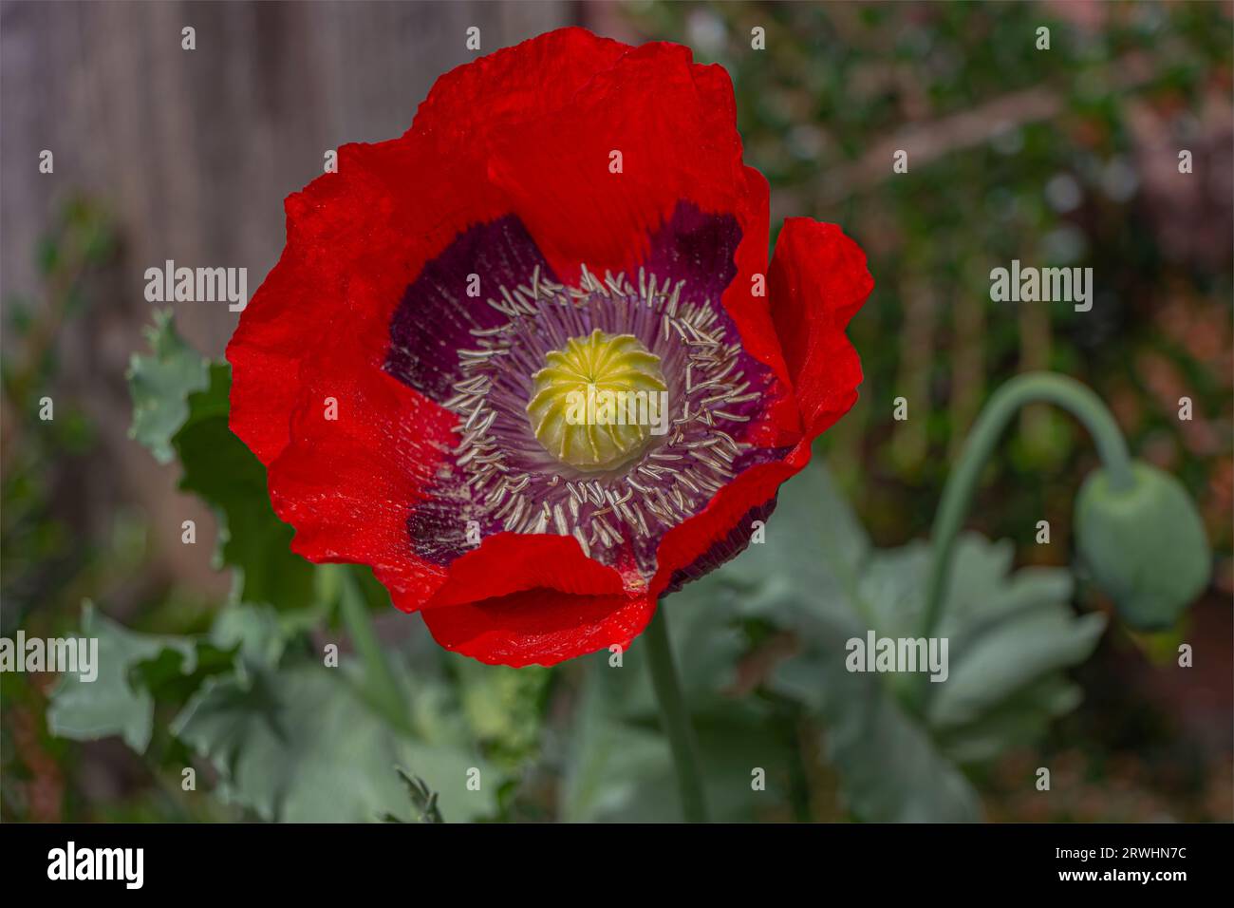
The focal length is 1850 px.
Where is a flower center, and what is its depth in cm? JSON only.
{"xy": [599, 401], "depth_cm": 26.7}
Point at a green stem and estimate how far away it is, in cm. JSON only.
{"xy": [985, 448], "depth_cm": 31.4}
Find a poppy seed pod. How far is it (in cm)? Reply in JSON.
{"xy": [1143, 545], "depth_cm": 31.3}
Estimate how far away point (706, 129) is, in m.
0.246
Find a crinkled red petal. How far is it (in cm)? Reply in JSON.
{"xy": [538, 627], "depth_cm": 23.9}
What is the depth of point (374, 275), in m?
0.266
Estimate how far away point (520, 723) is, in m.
0.318
